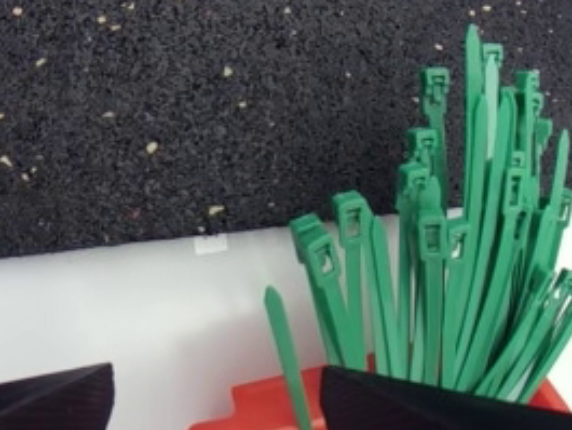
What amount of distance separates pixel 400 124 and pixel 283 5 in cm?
7.8

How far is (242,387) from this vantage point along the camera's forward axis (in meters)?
0.17

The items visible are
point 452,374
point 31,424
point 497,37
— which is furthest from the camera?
point 497,37

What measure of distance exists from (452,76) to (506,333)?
0.440 ft

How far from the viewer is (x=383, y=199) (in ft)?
0.74

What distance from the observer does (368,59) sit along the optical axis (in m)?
0.22

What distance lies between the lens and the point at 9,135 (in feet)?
0.60

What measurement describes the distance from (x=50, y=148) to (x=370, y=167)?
142 millimetres

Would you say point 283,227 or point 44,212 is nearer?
point 44,212

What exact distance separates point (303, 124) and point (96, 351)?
138 mm

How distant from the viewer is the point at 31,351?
19.5 cm

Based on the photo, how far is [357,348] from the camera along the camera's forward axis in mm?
150

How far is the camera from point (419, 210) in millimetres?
137

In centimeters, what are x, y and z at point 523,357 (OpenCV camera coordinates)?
(9.3, 5.2, 16.7)

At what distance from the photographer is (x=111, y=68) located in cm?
19.4

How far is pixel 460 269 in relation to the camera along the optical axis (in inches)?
5.73

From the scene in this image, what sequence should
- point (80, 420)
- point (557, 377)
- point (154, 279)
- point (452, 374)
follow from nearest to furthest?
point (80, 420) < point (452, 374) < point (154, 279) < point (557, 377)

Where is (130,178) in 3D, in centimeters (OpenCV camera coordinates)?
(-6.4, -1.6, 19.7)

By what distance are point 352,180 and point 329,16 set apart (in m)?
0.08

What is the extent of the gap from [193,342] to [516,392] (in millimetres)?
143

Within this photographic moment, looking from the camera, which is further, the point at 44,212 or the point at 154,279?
the point at 154,279

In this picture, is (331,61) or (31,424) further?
(331,61)

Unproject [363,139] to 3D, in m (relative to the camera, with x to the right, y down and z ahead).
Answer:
(0.036, -0.035, 0.223)
